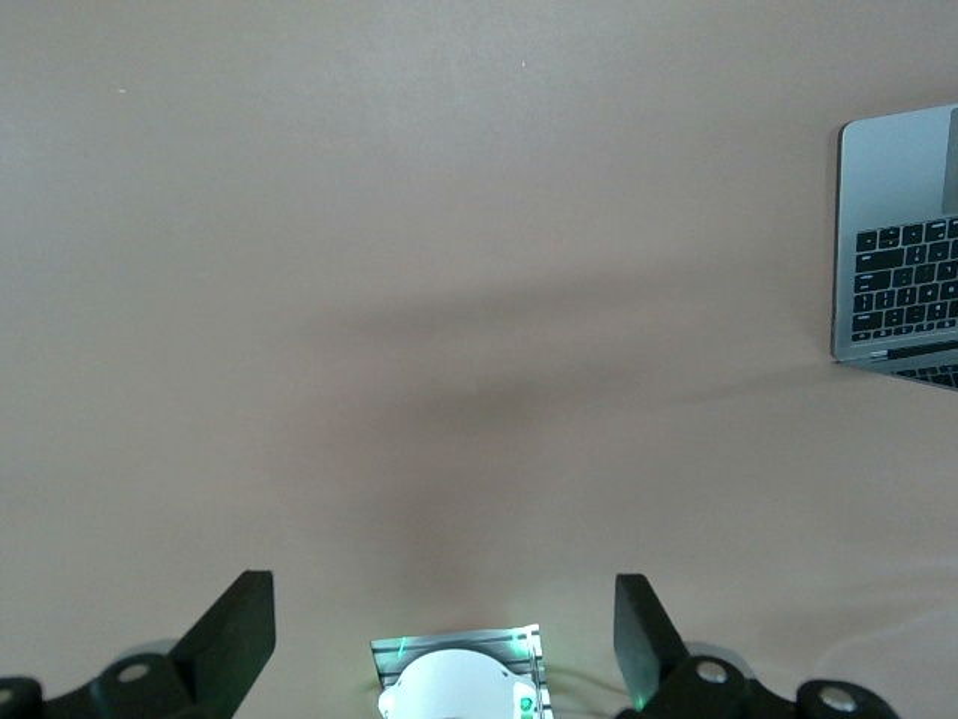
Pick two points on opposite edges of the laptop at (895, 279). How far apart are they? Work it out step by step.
Real span ≈ 23.0 cm
Endpoints: (895, 114), (895, 375)
Span in pixels = 375 - 114 = 261 px
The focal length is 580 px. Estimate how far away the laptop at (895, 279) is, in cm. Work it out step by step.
Depth = focal length · real span / span in pixels = 580 · 23.0 / 261 = 51.1 cm
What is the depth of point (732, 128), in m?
0.474
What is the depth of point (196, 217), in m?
0.504
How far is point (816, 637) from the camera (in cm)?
64.9
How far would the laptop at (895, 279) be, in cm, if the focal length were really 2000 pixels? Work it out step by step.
Depth = focal length · real span / span in pixels = 2000 · 23.0 / 261 = 176.2 cm
